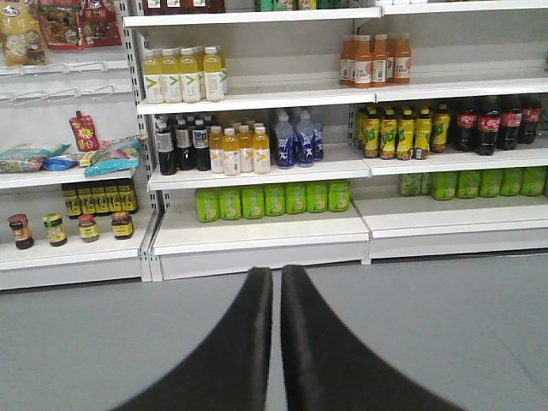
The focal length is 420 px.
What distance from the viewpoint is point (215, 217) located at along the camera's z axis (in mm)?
1865

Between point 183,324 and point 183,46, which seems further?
point 183,46

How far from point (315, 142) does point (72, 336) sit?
115.7 centimetres

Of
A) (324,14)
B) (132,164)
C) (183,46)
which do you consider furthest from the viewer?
(183,46)

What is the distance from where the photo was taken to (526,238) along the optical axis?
71.00 inches

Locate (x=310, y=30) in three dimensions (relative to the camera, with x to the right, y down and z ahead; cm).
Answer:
(16.1, -68.3, 179.6)

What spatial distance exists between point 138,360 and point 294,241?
0.71 metres

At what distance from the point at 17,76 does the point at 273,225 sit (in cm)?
122.1

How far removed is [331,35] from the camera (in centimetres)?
181.3

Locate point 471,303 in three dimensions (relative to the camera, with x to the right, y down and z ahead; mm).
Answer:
(726, 408, 1556)

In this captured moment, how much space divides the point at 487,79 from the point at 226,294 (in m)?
1.42

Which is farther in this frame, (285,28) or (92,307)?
(285,28)

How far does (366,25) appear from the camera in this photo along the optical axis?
5.879 ft

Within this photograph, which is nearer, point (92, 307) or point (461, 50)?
point (92, 307)

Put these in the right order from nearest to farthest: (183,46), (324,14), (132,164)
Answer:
(324,14), (132,164), (183,46)

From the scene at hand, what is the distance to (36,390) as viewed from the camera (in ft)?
4.19

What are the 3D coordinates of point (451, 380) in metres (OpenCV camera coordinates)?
(0.524, 0.552, 1.247)

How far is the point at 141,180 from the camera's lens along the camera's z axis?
1.92 m

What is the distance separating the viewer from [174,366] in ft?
4.41

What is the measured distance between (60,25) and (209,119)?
0.68m

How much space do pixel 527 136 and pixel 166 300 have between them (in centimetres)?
167.0

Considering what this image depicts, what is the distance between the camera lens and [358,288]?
1653 millimetres

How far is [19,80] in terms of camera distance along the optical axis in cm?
176.1
